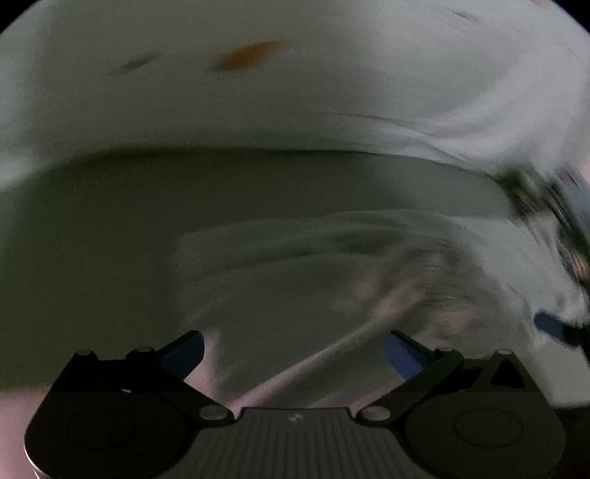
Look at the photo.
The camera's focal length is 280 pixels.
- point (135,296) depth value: 19.3 centimeters
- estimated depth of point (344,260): 25.2 centimeters
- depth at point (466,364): 8.0 centimeters
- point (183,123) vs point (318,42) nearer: point (318,42)
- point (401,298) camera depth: 24.0 centimeters
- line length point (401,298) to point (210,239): 18.2 centimeters
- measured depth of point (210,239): 24.1 centimeters
